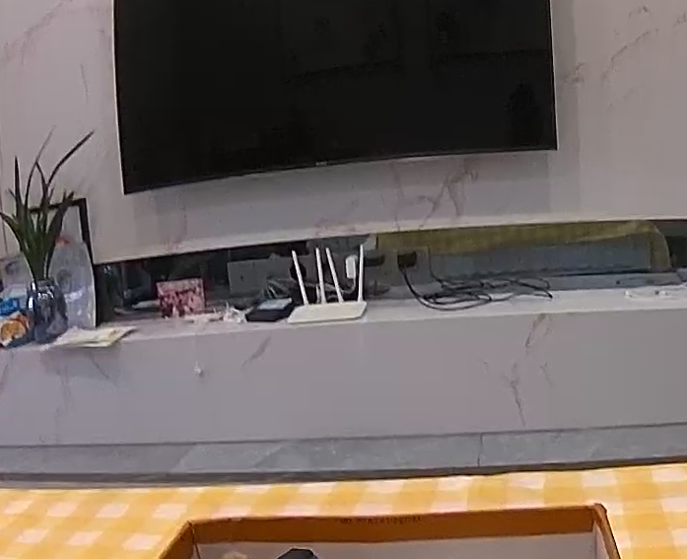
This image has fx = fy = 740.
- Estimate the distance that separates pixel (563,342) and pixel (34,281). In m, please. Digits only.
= 1.47
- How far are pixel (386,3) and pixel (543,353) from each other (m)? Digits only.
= 0.94
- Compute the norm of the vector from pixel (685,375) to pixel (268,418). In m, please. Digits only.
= 1.03
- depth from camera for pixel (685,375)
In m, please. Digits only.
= 1.58
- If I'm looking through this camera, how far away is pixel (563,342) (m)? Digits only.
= 1.64
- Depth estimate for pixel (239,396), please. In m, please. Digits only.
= 1.84
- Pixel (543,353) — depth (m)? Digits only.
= 1.65
